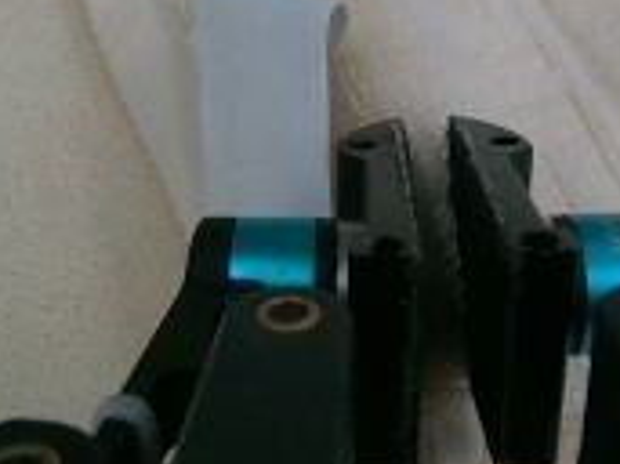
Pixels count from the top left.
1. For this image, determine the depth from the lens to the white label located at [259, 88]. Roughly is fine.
Approximately 5 in.
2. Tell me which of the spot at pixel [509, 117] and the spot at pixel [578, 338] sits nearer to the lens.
The spot at pixel [578, 338] is in front.
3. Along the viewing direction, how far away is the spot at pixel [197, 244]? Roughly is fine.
Its depth is about 3 in.
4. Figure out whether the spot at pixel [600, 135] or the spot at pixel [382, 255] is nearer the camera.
Going with the spot at pixel [382, 255].
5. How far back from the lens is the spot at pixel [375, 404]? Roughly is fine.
About 3 in.
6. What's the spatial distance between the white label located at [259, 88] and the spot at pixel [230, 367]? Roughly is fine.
Close to 3 in.
